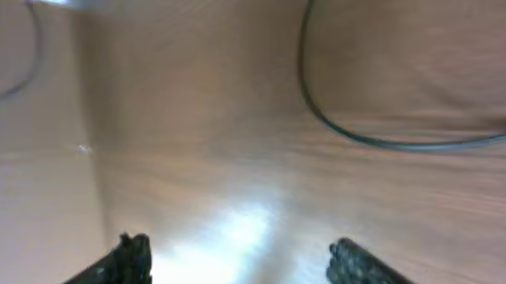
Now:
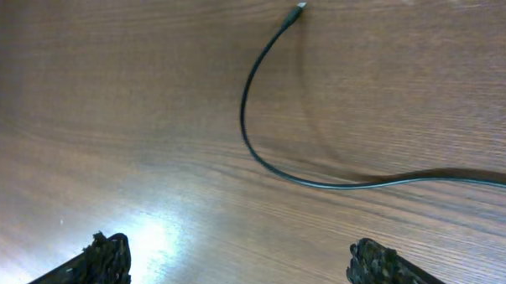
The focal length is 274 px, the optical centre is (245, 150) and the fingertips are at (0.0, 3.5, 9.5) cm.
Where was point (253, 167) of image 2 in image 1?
[333, 138]
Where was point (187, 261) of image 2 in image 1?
[273, 254]
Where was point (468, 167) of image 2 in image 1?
out of view
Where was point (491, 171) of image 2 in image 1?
out of view
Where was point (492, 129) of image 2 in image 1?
out of view
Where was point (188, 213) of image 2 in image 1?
[270, 203]
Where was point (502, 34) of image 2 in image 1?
out of view
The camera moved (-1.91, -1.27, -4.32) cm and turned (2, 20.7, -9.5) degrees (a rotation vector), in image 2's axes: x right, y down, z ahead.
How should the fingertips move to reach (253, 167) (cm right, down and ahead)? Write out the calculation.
Same point in image 1: (333, 138)
Lens distortion: small
Without the rotation = (333, 138) rotated by (-2, -20.7, 9.5) degrees = (232, 154)
Disparity in x = 232 − 253 = -21 px
Pixels from centre = 232 − 245 = -13 px
Depth = (focal length × move right − pixels from centre × move ahead) ÷ disparity = (274 × (-1.91) − (-13) × (-4.32)) ÷ (-21) = (-523.34 − 56.16) ÷ (-21) = -579.5 ÷ (-21) = 27.6 cm
Right of the camera = (x − centre x) × depth ÷ focal length = (253 − 245) × 27.6 ÷ 274 = 0.8 cm
Down from the camera = (y − centre y) × depth ÷ focal length = (167 − 150) × 27.6 ÷ 274 = 1.7 cm
Offset = (right, down, depth) − fingertips = (0.8, 1.7, 27.6) − (0.0, 3.5, 9.5) = (0.8, -1.8, 18.1) cm
Between the fingers? no
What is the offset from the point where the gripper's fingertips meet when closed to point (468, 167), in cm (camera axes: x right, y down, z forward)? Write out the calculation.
Same point in image 1: out of view, so can't triangulate
Depth ≈ 19.7 cm
Right of the camera ≈ 16.3 cm
Down from the camera ≈ 1.3 cm
Offset = (right, down, depth) − fingertips = (16.3, 1.3, 19.7) − (0.0, 3.5, 9.5) = (16.3, -2.2, 10.2) cm
Between the fingers? no
